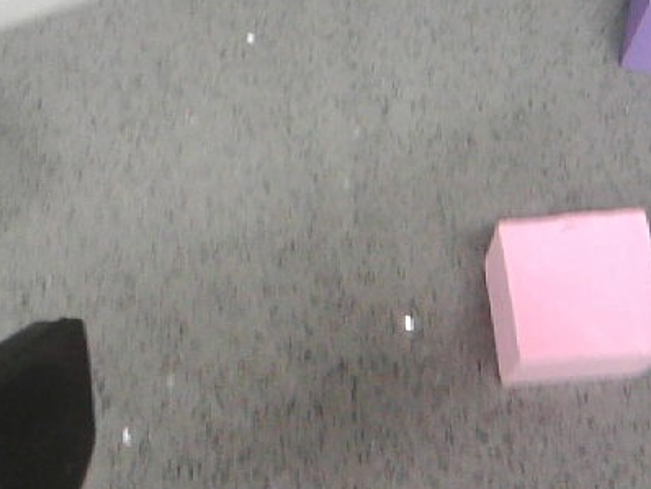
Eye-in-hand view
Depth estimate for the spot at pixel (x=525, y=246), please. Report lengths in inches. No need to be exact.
I'd say 13 in.
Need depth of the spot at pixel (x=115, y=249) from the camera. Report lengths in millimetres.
Its depth is about 405 mm.
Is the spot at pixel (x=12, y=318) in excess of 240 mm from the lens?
Yes
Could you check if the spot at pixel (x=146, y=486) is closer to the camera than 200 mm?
No
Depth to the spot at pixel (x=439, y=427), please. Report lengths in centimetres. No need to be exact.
Estimated at 36 cm.
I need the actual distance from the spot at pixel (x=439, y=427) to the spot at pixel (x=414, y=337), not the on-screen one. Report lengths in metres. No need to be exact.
Roughly 0.04 m in a straight line.
